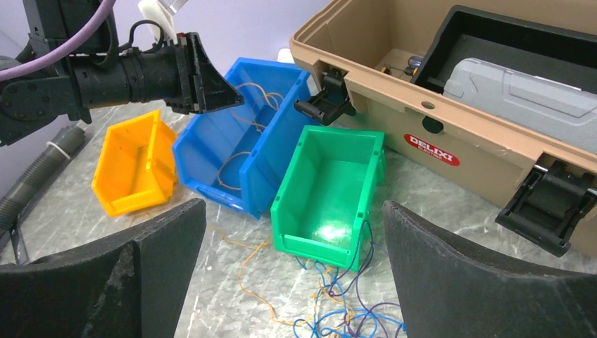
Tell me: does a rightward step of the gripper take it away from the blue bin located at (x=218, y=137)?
Yes.
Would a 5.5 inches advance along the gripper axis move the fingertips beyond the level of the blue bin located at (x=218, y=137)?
No.
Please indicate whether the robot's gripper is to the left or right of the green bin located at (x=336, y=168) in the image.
left
